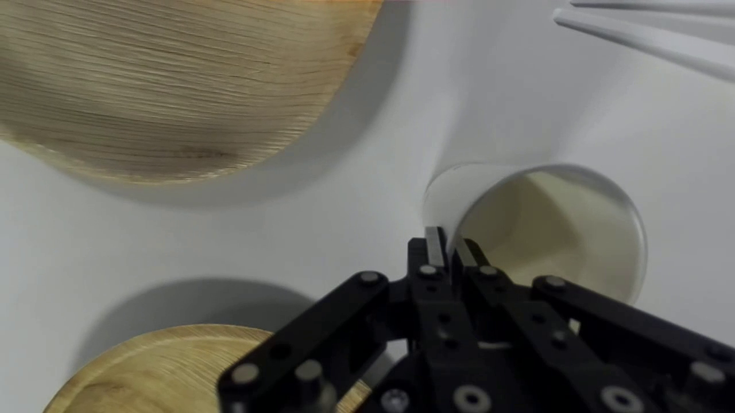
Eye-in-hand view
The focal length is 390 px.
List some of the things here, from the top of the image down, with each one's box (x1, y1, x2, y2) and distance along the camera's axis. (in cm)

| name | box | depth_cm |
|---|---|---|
| wooden bowl | [0, 0, 382, 183] | 21.4 |
| wooden bowl | [44, 325, 369, 413] | 25.4 |

